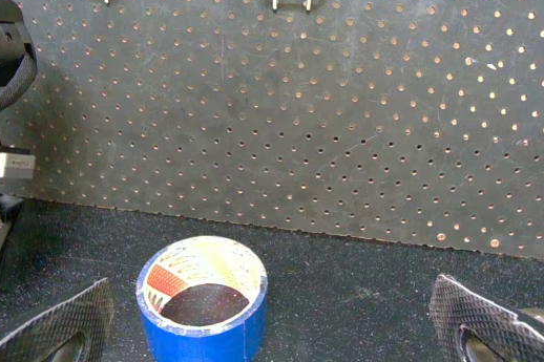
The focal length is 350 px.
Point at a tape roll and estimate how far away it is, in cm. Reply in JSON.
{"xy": [206, 261], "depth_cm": 28.2}
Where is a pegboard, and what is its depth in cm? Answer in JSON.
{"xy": [388, 115], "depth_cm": 31.4}
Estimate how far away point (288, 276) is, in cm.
31.6
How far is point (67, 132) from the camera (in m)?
0.38
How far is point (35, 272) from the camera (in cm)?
31.2
